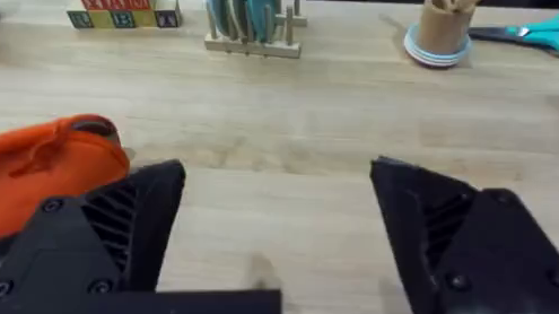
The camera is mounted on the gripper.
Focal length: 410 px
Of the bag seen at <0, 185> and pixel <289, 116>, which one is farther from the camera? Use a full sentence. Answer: Of the two, pixel <289, 116> and the bag seen at <0, 185>, the farther is pixel <289, 116>.
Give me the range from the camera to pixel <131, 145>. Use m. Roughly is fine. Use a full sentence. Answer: Pixel <131, 145> has a depth from the camera of 0.45 m.
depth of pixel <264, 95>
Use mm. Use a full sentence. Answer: From where the picture was taken, pixel <264, 95> is about 498 mm away.
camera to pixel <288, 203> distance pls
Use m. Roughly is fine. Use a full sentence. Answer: In this image, the depth of pixel <288, 203> is roughly 0.41 m.
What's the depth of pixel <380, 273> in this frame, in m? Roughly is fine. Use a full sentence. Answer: Pixel <380, 273> is at a depth of 0.37 m.
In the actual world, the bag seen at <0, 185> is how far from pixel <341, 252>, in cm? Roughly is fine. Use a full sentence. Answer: The 3D distance between the bag seen at <0, 185> and pixel <341, 252> comes to 30 cm.
